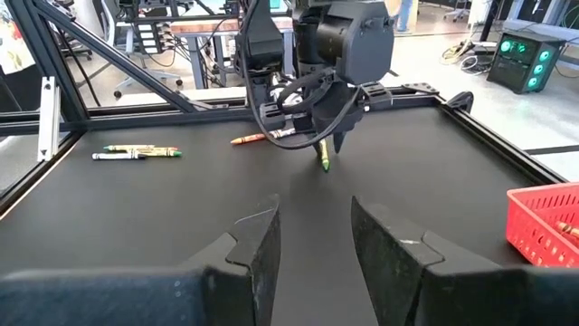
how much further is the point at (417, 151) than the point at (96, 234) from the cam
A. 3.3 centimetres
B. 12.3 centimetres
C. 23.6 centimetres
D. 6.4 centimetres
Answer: B
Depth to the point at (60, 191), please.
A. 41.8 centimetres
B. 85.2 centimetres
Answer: A
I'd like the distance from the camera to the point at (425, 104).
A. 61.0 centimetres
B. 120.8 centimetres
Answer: A
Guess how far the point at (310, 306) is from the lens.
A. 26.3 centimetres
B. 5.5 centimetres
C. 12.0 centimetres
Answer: A
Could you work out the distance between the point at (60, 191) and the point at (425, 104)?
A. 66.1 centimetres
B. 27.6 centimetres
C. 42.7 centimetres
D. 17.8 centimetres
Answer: A
